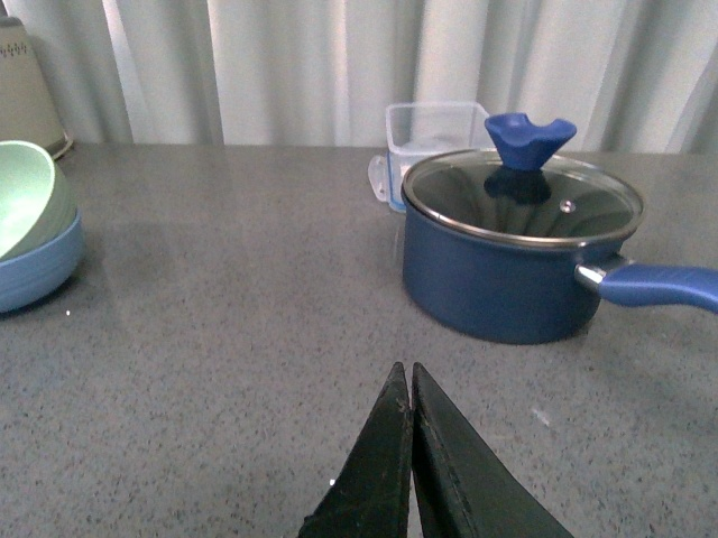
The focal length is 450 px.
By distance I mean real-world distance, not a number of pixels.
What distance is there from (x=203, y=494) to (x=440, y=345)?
179 millimetres

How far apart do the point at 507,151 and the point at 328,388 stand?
203 millimetres

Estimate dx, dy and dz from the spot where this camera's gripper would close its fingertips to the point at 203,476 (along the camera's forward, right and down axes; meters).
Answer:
(0.136, -0.091, 0.086)

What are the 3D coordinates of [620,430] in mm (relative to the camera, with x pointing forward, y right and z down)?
(263, 155, 93)

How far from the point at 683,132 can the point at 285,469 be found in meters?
0.780

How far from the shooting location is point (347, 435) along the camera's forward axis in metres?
0.259

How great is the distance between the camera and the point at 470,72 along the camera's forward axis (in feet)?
2.104

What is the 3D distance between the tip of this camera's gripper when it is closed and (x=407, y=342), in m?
0.230

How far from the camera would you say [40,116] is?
0.637 metres

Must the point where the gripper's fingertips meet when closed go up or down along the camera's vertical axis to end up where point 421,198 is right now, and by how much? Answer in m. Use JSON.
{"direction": "up", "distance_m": 0.076}

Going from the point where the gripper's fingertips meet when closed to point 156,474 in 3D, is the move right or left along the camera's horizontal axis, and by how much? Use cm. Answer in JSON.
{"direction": "left", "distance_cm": 11.7}

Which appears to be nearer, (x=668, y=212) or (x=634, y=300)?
(x=634, y=300)

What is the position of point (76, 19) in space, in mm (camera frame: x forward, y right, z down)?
(648, -414, -373)

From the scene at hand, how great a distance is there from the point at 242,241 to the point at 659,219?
18.28 inches

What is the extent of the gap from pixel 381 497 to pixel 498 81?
2.370ft

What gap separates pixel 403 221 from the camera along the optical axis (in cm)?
49.3

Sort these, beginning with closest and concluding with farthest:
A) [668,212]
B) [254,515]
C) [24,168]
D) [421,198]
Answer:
[254,515] → [421,198] → [24,168] → [668,212]

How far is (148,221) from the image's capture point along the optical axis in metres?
0.496

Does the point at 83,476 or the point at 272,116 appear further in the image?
the point at 272,116

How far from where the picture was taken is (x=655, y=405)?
0.279m

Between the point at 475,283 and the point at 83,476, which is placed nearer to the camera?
the point at 83,476

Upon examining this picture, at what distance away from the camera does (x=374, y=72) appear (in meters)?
0.651

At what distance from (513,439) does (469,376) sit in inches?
2.08

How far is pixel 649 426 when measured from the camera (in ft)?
0.870

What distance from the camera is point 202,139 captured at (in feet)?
2.450

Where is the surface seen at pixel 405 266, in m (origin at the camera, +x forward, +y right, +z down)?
(0.369, 0.038, -0.007)

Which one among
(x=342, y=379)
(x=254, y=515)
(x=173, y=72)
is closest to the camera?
(x=254, y=515)
